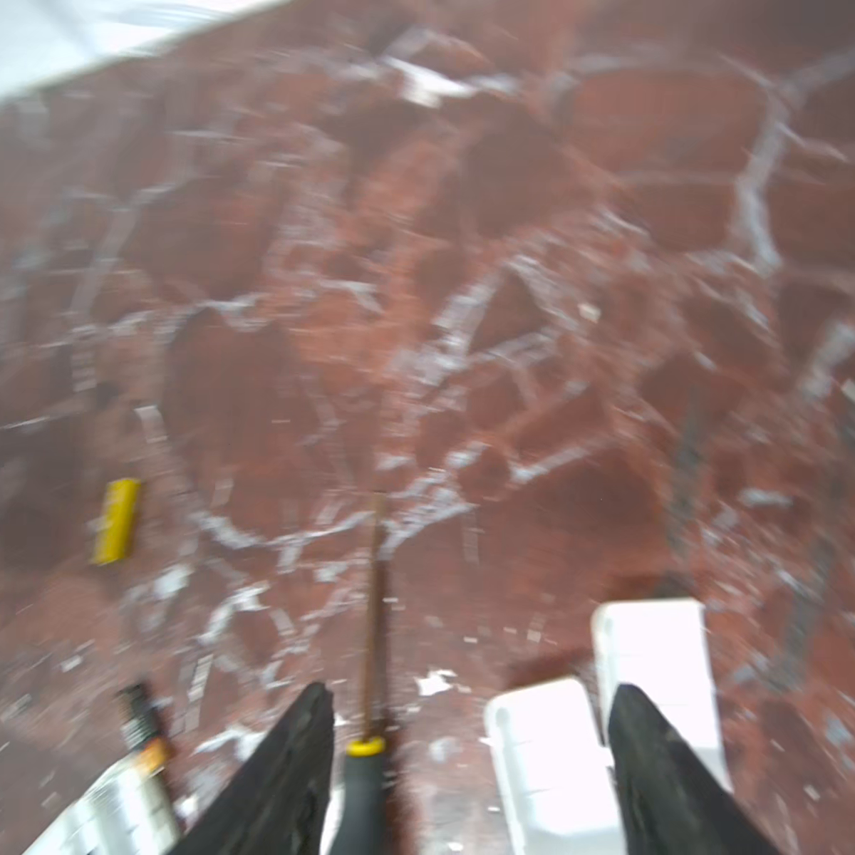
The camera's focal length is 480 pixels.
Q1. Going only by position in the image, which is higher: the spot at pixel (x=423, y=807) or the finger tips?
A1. The finger tips are higher in the image.

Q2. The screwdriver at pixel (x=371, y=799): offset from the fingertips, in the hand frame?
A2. The displacement from the fingertips to the screwdriver at pixel (x=371, y=799) in the end-effector frame is 3.5 centimetres left, 11.8 centimetres down and 4.6 centimetres forward.

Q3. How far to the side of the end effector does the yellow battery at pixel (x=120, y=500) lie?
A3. Seen from the wrist camera, the yellow battery at pixel (x=120, y=500) is offset from the fingertips by 19.4 centimetres left.

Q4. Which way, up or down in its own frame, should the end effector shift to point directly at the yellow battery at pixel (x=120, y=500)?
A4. In the gripper frame, pointing straight at the yellow battery at pixel (x=120, y=500) requires the gripper to move down.

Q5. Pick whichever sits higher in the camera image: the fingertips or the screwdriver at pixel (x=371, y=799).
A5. In the camera image, the fingertips appear higher than the screwdriver at pixel (x=371, y=799).

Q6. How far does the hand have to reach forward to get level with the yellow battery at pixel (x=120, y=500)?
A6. The axial distance from the jaws to the yellow battery at pixel (x=120, y=500) is 16.9 centimetres.

